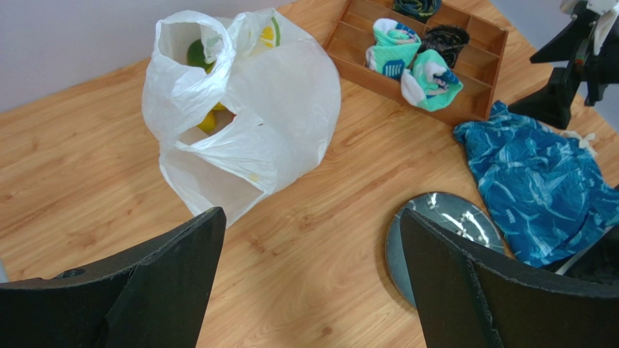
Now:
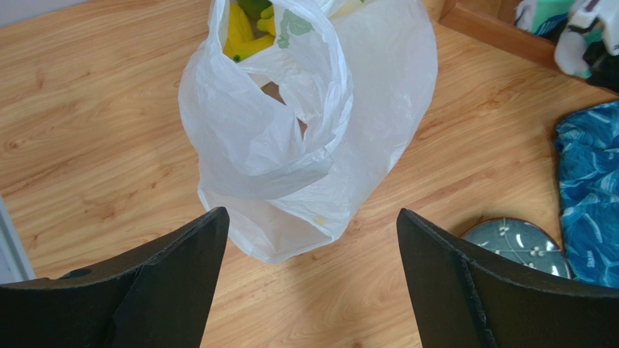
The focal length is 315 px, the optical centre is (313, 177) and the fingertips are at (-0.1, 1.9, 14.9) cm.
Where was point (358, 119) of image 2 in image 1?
[282, 122]
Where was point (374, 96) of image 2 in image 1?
[292, 106]
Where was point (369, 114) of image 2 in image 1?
[291, 117]
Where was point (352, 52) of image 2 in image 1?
[269, 75]
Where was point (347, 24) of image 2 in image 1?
[262, 57]
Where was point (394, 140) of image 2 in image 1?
[316, 137]
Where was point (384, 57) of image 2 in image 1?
[296, 80]
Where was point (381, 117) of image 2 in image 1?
[301, 120]
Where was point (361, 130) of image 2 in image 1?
[286, 127]
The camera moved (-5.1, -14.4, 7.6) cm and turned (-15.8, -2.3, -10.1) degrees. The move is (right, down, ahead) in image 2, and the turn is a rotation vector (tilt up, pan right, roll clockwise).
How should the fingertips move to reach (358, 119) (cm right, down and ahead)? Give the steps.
Match in image 1: (282, 122)
Lens distortion: small
With the camera's turn undone = (282, 122) rotated by (15.8, 2.3, 10.1) degrees = (312, 22)
Disparity in y = 22 - 119 = -97 px
Pixels from centre = 22 - 177 = -155 px
Depth = (focal length * move down - pixels from centre * move ahead) / disparity = (315 * (-14.4) - (-155) * 7.6) / (-97) = (-4536 - (-1178)) / (-97) = -3358 / (-97) = 34.6 cm
Right of the camera = (x - centre x) * depth / focal length = (358 - 313) * 34.6 / 315 = 4.9 cm
Down from the camera = (y - centre y) * depth / focal length = (119 - 177) * 34.6 / 315 = -6.4 cm
From the fingertips = (right, down, depth) - fingertips = (4.9, -6.4, 34.6) - (-0.1, 1.9, 14.9) = (5.0, -8.3, 19.7) cm
Is that point where the fingertips would close? no
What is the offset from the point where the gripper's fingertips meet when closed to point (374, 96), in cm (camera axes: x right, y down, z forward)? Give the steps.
Match in image 1: (292, 106)
Lens distortion: small
With the camera's turn undone = (292, 106) rotated by (15.8, 2.3, 10.1) degrees = (325, 5)
Disparity in y = 5 - 96 = -91 px
Pixels from centre = 5 - 177 = -172 px
Depth = (focal length * move down - pixels from centre * move ahead) / disparity = (315 * (-14.4) - (-172) * 7.6) / (-91) = (-4536 - (-1307.2)) / (-91) = -3228.8 / (-91) = 35.5 cm
Right of the camera = (x - centre x) * depth / focal length = (374 - 313) * 35.5 / 315 = 6.9 cm
Down from the camera = (y - centre y) * depth / focal length = (96 - 177) * 35.5 / 315 = -9.1 cm
From the fingertips = (right, down, depth) - fingertips = (6.9, -9.1, 35.5) - (-0.1, 1.9, 14.9) = (7.0, -11.0, 20.6) cm
Is that point where the fingertips would close? no
